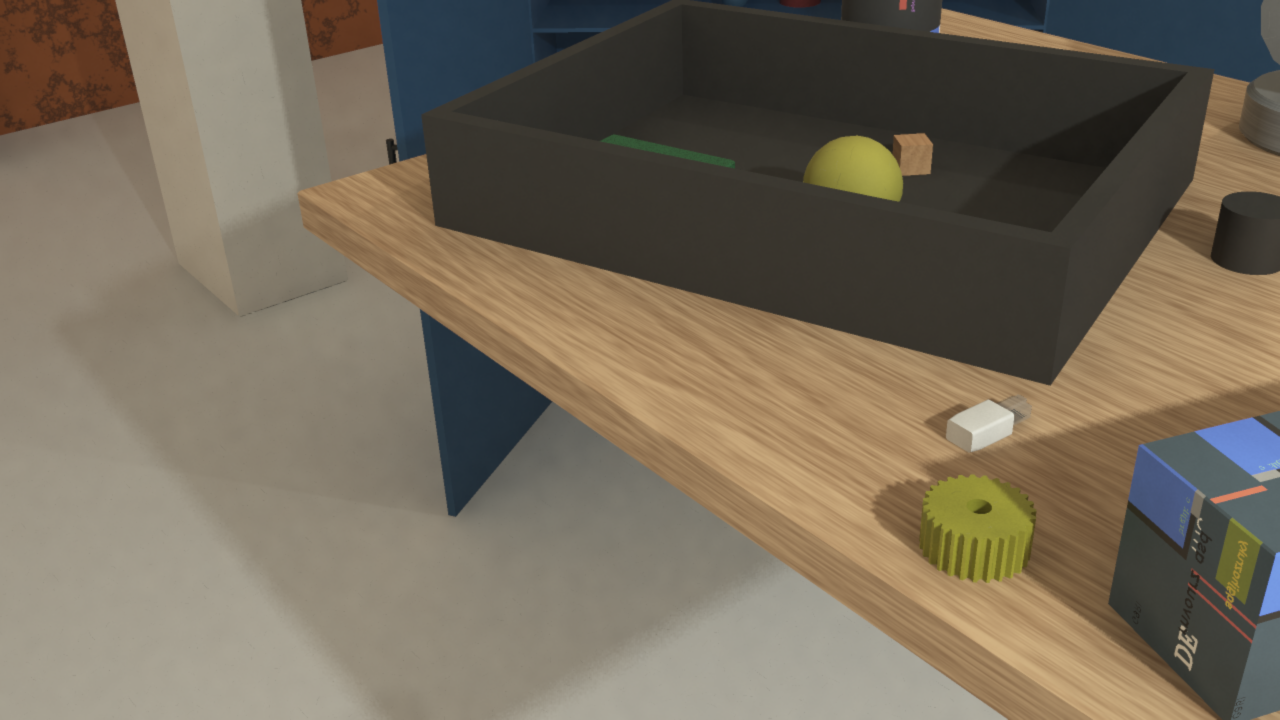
how far away is the plug located at 987,422 from the camera in this shot
Use m. Return JSON.

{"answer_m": 0.586}

How far is the gear located at 977,528 from where the picture was taken? Use m. Return JSON.

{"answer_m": 0.506}

Is distance camera to the surface at 899,64 smaller than 0.58m? Return JSON.

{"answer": false}

Between the surface at 617,42 and the surface at 1211,476, which is nearer the lens? Return JSON.

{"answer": "surface at 1211,476"}

